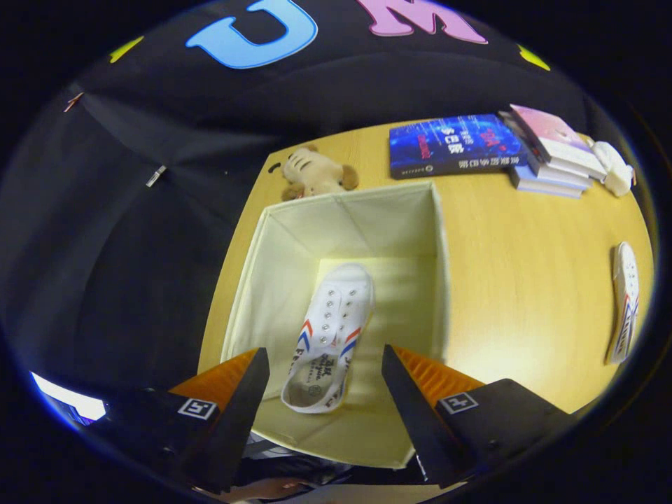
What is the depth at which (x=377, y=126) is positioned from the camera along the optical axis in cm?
55.9

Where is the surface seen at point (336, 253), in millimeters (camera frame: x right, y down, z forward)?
(1, 2, 369)

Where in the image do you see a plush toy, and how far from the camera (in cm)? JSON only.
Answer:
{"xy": [314, 175], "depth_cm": 43.4}

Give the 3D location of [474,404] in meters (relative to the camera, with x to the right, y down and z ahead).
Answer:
(0.054, 0.066, 0.056)

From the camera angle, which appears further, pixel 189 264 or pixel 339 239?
pixel 189 264

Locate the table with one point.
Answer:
(523,281)

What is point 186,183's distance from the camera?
78.3 centimetres

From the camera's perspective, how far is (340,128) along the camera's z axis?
0.623 metres

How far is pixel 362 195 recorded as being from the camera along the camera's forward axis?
219mm

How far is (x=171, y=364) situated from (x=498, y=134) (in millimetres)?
1306

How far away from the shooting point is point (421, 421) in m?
0.066

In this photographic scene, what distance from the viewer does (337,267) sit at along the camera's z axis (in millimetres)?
366

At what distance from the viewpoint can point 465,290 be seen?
285 millimetres

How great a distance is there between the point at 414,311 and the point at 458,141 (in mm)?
360

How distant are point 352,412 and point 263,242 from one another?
0.958 ft

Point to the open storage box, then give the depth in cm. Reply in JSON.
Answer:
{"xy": [274, 281], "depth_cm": 28.0}

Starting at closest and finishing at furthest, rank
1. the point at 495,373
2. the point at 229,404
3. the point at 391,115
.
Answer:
1. the point at 229,404
2. the point at 495,373
3. the point at 391,115

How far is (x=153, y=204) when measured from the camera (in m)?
0.672

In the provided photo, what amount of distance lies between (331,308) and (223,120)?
2.518 feet

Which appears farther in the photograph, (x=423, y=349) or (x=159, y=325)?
(x=159, y=325)
